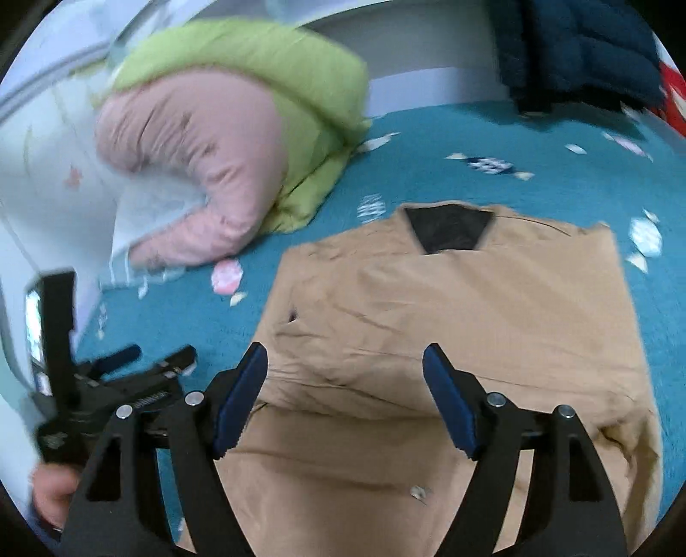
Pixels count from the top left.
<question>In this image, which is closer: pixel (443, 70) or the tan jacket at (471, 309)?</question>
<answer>The tan jacket at (471, 309)</answer>
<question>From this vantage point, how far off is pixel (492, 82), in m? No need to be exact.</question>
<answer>Roughly 0.59 m</answer>
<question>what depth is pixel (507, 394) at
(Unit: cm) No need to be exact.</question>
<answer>Roughly 19 cm</answer>
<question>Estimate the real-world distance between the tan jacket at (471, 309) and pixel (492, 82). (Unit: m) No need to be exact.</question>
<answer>Roughly 0.86 m</answer>
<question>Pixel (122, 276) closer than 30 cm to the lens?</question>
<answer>No</answer>
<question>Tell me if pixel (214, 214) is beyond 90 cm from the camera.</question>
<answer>No</answer>
